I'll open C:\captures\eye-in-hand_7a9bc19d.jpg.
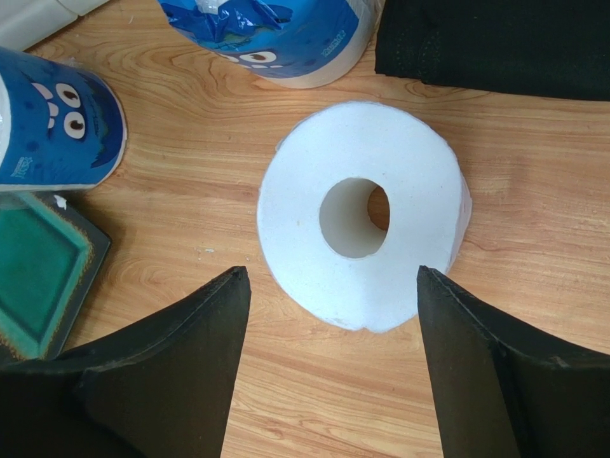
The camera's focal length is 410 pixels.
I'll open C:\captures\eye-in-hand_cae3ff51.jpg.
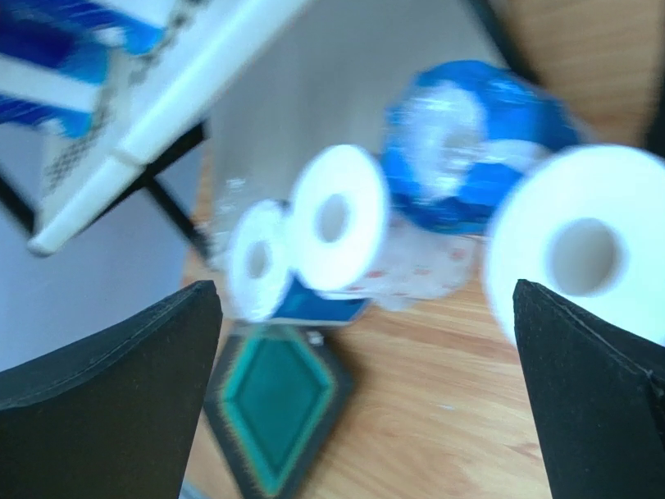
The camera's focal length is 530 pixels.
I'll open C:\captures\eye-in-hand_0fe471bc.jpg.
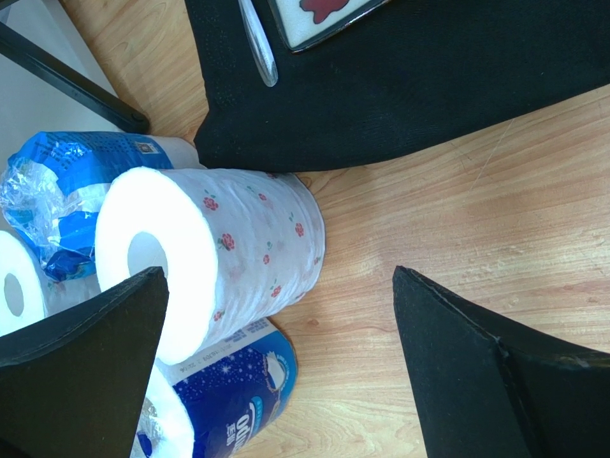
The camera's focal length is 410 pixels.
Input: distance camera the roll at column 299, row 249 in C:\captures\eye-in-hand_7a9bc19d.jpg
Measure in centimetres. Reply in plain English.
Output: As far as I can tell, the roll at column 299, row 249 in C:\captures\eye-in-hand_7a9bc19d.jpg is 21.3 cm from the camera.
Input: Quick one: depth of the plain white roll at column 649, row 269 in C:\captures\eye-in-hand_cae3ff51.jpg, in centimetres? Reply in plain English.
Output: Relative to the camera, the plain white roll at column 649, row 269 in C:\captures\eye-in-hand_cae3ff51.jpg sits at a depth of 22.1 cm.
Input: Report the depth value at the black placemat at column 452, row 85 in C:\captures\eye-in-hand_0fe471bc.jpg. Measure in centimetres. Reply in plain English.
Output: From the lens, the black placemat at column 452, row 85 in C:\captures\eye-in-hand_0fe471bc.jpg is about 22.5 cm away.
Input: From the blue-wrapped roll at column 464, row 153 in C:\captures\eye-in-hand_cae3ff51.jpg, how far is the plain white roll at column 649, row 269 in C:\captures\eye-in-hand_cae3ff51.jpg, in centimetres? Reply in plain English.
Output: The Euclidean distance from the blue-wrapped roll at column 464, row 153 in C:\captures\eye-in-hand_cae3ff51.jpg to the plain white roll at column 649, row 269 in C:\captures\eye-in-hand_cae3ff51.jpg measures 11.7 cm.
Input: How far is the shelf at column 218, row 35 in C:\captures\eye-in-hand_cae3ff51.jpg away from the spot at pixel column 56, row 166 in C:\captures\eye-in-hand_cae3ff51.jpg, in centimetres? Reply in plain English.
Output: The distance separating the shelf at column 218, row 35 in C:\captures\eye-in-hand_cae3ff51.jpg and the spot at pixel column 56, row 166 in C:\captures\eye-in-hand_cae3ff51.jpg is roughly 33.0 cm.
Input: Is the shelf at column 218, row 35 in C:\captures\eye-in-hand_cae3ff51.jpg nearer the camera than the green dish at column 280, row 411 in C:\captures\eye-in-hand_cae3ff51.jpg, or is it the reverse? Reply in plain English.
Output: Of the shelf at column 218, row 35 in C:\captures\eye-in-hand_cae3ff51.jpg and the green dish at column 280, row 411 in C:\captures\eye-in-hand_cae3ff51.jpg, the camera is closer to the shelf.
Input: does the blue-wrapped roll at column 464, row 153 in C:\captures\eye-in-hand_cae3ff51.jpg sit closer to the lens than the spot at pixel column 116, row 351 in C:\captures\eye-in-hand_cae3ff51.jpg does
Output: No.
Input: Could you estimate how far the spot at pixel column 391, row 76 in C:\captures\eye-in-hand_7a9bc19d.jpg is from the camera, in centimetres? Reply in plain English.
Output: The spot at pixel column 391, row 76 in C:\captures\eye-in-hand_7a9bc19d.jpg is at a depth of 28.5 cm.
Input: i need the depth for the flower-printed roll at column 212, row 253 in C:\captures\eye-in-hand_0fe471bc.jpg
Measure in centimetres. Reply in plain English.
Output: The flower-printed roll at column 212, row 253 in C:\captures\eye-in-hand_0fe471bc.jpg appears at a camera distance of 20.1 cm.
